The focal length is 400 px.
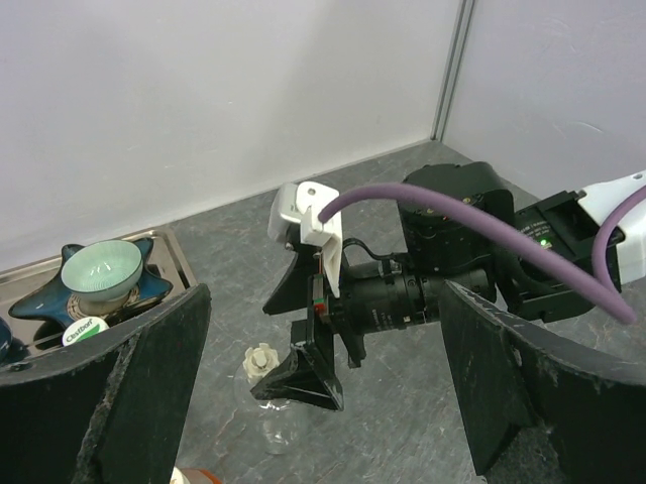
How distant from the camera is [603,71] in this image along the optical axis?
73.0cm

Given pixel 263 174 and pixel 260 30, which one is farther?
pixel 263 174

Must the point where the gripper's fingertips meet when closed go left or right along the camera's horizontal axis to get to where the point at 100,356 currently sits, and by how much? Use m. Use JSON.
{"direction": "left", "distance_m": 0.046}

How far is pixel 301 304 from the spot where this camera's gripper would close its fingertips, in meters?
0.253

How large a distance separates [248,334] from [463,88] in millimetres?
812

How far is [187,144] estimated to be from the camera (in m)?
0.735

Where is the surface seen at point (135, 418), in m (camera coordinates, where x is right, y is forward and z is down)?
(-0.045, 0.092, 0.041)

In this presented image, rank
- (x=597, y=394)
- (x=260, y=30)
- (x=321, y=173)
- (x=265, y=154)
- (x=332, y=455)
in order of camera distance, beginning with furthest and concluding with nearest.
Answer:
(x=321, y=173), (x=265, y=154), (x=260, y=30), (x=332, y=455), (x=597, y=394)

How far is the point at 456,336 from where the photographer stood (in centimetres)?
13.0

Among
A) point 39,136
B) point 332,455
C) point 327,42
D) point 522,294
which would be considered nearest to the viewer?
point 522,294

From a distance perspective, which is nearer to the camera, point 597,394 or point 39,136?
point 597,394

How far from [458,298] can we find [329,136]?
32.57 inches

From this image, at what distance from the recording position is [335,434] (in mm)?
479

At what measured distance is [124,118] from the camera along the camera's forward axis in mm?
650

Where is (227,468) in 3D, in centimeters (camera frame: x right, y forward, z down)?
(-11.5, 44.6, 25.5)

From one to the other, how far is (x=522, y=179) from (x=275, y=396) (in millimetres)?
843

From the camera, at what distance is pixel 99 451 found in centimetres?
7.7

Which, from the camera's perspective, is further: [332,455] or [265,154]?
[265,154]

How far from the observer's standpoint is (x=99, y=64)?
23.17 inches

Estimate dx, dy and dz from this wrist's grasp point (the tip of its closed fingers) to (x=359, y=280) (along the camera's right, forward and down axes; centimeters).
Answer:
(2.6, 15.6, 1.0)

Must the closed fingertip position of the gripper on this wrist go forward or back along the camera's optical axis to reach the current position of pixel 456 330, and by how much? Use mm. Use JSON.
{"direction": "back", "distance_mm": 20}

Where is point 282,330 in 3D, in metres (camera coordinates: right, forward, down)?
(-0.069, 0.591, 0.129)

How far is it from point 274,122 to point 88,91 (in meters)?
0.332

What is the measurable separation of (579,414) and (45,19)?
709 mm

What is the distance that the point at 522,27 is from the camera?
82.4cm

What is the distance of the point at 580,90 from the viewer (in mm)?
771

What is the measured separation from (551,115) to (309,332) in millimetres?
825
